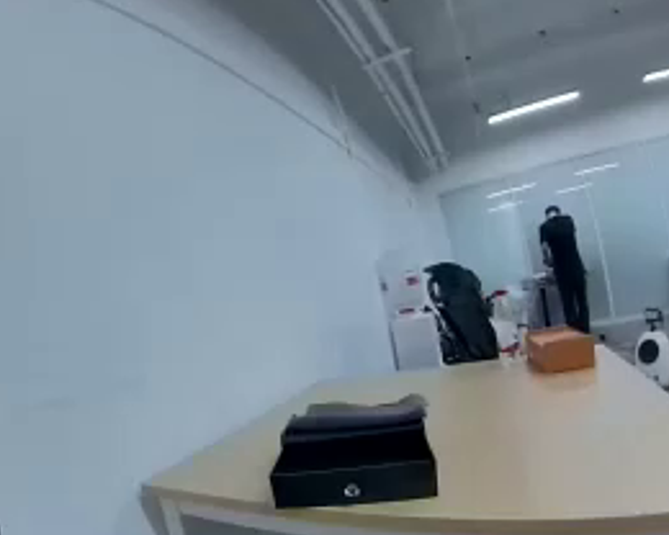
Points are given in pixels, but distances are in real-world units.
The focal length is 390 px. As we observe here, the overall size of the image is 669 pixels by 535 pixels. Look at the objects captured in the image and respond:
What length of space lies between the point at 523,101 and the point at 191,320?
193.77 inches

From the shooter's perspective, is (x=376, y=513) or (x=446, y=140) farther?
(x=446, y=140)

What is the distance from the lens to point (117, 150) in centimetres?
89.0

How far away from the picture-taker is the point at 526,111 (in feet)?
14.649

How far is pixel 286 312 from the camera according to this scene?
1447 millimetres

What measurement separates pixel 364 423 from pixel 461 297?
53.89 inches

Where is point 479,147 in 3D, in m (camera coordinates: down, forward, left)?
(-1.442, 4.941, -1.779)

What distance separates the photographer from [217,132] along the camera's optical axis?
1375 mm

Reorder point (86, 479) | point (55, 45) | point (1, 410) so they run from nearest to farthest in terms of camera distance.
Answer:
1. point (1, 410)
2. point (86, 479)
3. point (55, 45)

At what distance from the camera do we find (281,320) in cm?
139.9

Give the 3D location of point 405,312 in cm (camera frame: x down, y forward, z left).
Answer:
(28.9, 268.3, -47.2)

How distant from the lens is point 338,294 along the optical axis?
1.970 metres

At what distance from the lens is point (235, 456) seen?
0.764 meters

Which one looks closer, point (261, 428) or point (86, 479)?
point (86, 479)

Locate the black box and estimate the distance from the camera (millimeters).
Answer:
[356,453], 630 millimeters

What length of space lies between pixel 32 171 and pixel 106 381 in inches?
19.04

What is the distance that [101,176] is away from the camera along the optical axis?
820 mm

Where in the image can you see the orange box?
(559, 351)

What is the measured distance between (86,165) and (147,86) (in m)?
0.444
